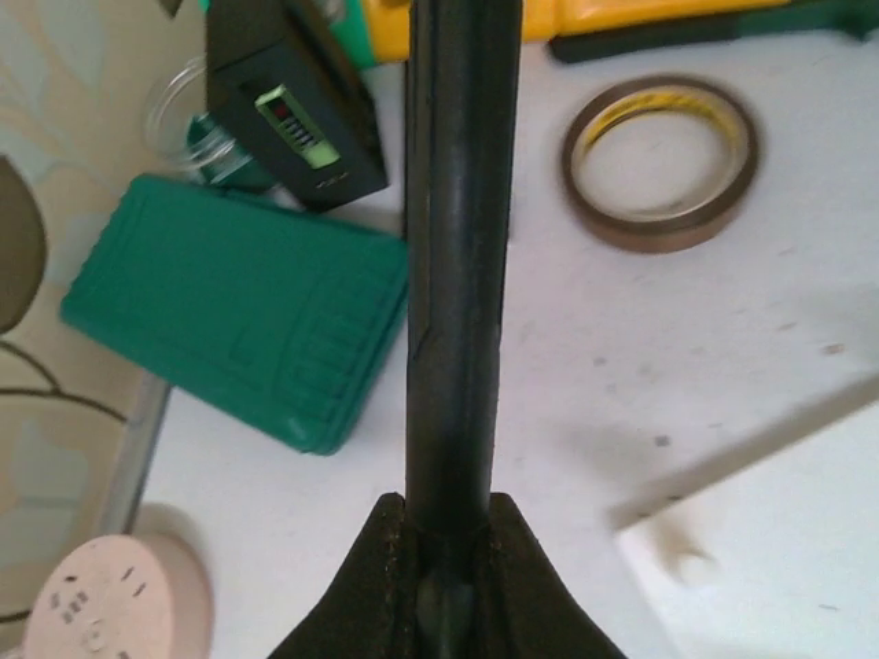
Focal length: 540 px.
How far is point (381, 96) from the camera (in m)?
0.372
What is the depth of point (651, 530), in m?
0.233
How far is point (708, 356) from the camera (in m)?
0.251
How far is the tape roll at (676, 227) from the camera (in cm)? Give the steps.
True span ≈ 9.4 cm
Opposite edges: (562, 163), (758, 163)
Span in the image = 758 − 562 = 196 px
Depth = focal length × true span ÷ span in the image = 540 × 9.4 ÷ 196 = 25.9 cm
